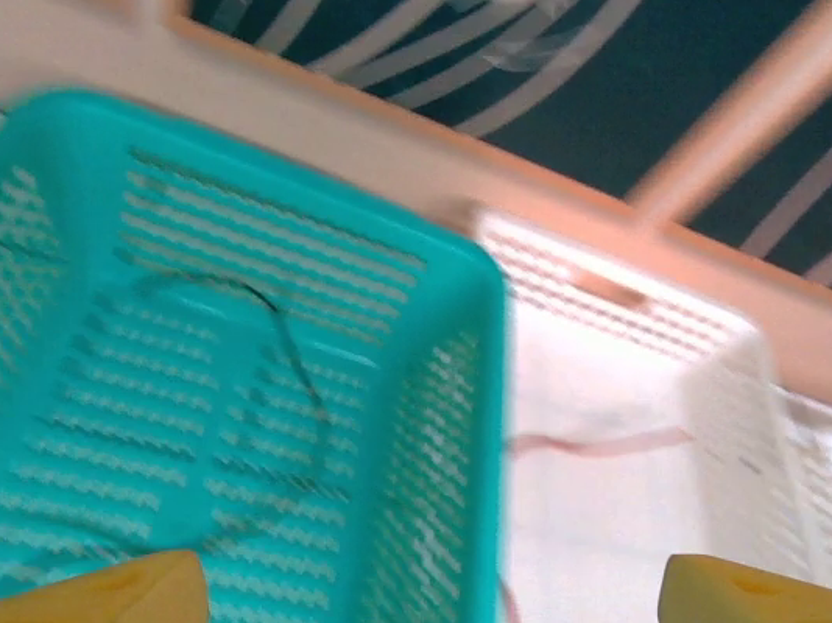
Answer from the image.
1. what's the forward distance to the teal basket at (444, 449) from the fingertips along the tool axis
19.8 centimeters
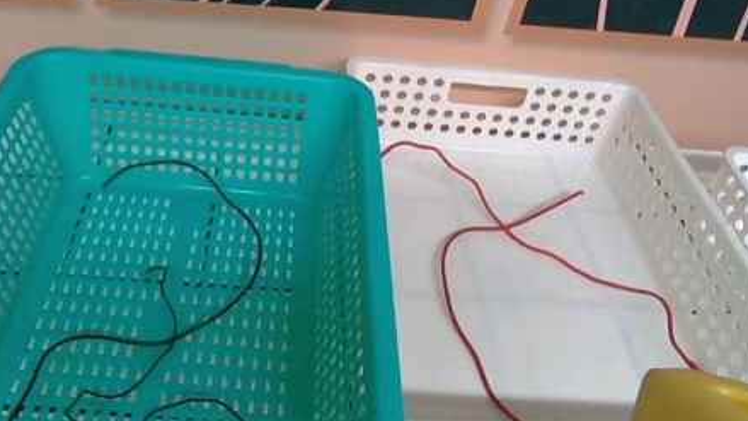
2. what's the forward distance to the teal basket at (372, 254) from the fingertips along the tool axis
24.0 centimeters
